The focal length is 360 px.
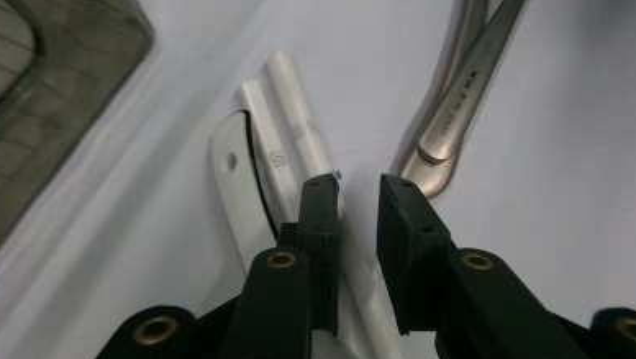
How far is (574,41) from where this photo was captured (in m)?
0.142

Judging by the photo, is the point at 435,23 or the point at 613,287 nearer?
the point at 613,287

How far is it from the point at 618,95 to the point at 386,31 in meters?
0.094

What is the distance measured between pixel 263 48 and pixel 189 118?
3.9 centimetres

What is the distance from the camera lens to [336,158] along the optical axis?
125 mm

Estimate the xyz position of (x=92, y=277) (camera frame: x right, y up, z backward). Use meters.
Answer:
(-0.070, -0.031, -0.111)

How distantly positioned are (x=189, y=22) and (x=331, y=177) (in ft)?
0.301

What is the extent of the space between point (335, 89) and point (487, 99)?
5.8cm

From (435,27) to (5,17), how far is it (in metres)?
0.135

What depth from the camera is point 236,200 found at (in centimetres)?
11.2

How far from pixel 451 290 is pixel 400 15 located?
11.9 cm

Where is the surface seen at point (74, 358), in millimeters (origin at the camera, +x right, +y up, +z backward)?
(-71, -52, -104)

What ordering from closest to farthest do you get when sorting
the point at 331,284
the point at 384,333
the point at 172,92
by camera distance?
the point at 331,284
the point at 384,333
the point at 172,92

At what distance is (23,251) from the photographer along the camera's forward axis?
11.3 cm

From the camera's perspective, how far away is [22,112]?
0.318ft

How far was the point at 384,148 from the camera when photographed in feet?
0.415

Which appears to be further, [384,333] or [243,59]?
[243,59]

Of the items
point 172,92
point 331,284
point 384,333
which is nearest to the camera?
point 331,284

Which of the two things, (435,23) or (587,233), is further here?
(435,23)

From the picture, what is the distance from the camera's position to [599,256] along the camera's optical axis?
117mm

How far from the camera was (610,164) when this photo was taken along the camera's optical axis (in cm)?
12.7

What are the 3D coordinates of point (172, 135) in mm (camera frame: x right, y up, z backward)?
(-51, 15, -126)

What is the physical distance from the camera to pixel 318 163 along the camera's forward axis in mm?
123
